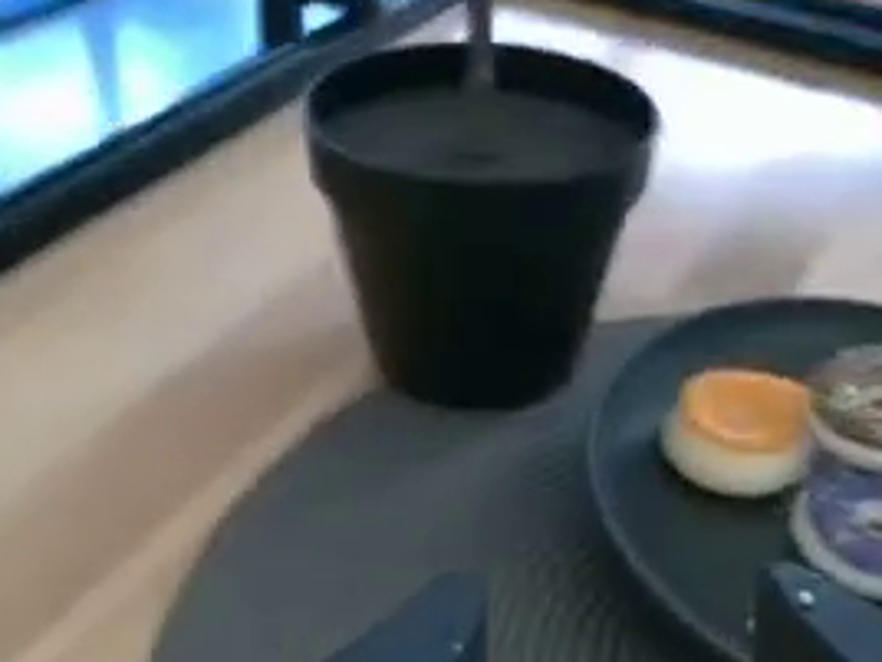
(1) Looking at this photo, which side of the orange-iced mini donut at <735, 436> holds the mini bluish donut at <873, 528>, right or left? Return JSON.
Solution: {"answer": "right"}
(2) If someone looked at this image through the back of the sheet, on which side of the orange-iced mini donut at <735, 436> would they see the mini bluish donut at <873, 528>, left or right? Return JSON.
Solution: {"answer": "left"}
